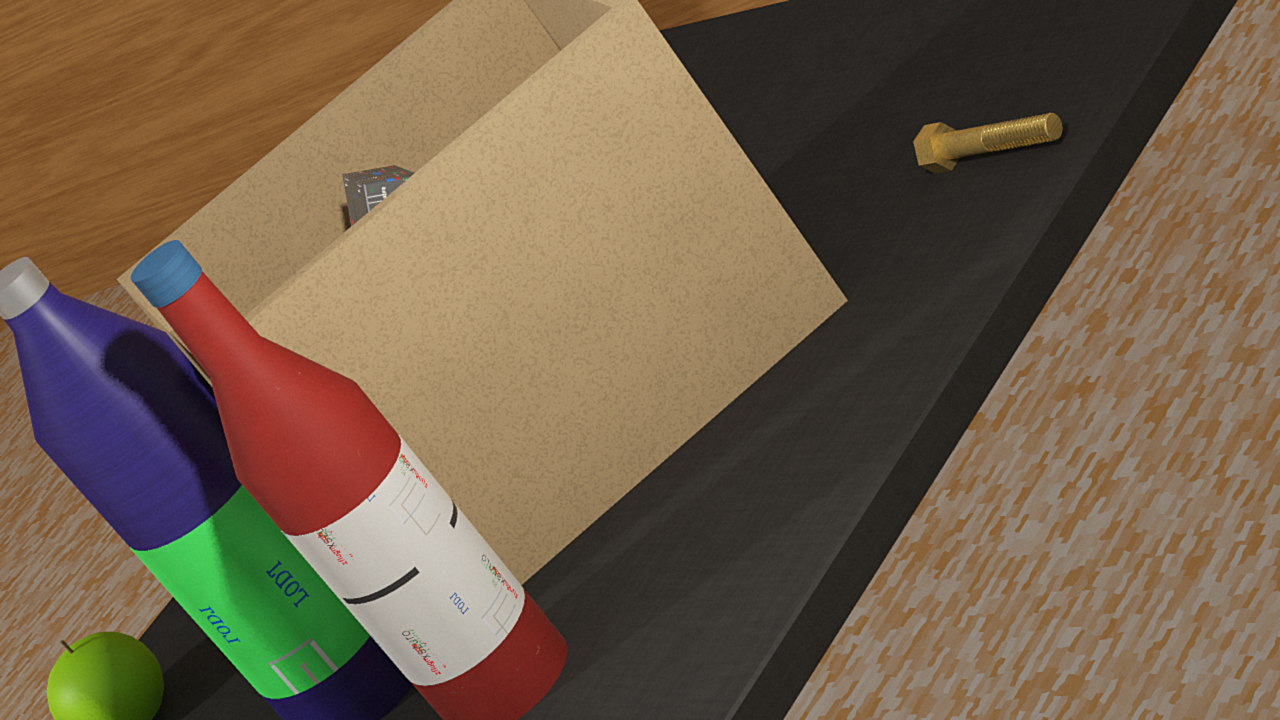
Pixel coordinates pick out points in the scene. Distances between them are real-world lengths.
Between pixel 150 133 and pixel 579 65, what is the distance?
142.25 inches

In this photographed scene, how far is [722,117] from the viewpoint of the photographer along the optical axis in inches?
75.37

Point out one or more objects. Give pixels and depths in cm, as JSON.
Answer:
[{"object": "bottle", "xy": [187, 501], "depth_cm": 148.4}]

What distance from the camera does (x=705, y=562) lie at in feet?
4.88

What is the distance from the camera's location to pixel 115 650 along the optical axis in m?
1.69

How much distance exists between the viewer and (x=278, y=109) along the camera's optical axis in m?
4.87

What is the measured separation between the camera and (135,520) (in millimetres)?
1490

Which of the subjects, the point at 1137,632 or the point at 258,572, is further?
the point at 1137,632

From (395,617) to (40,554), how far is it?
3220 millimetres

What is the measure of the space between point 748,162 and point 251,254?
308 mm

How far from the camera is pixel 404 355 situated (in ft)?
4.99

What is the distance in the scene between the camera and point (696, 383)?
1593 millimetres

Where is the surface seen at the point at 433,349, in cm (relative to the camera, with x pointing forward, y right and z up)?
(152.8, -11.0, 0.6)

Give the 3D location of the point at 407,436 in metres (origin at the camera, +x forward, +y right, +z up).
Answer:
(1.534, -0.124, -0.041)

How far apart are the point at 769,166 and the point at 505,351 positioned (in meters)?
0.33

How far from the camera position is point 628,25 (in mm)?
1525

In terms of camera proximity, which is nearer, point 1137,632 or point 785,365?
point 785,365

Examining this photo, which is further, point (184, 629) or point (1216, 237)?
point (1216, 237)
